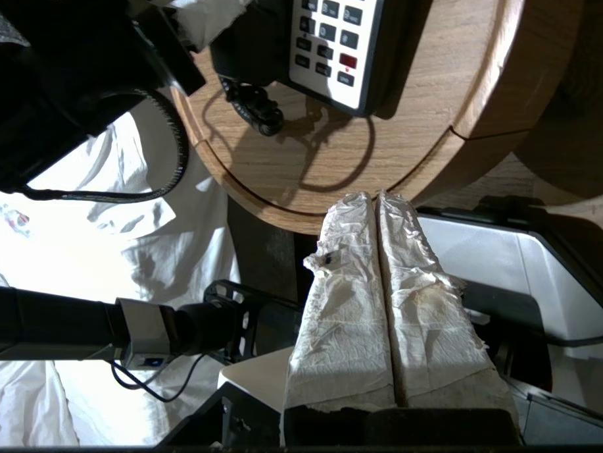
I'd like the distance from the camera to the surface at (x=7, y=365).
1.216 meters.

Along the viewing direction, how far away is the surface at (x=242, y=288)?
0.770 meters.

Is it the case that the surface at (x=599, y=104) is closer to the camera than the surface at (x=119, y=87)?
No.

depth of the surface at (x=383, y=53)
0.283 meters.

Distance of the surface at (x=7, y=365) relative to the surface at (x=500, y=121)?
1.396 meters.

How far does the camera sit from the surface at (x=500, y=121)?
0.303 meters.

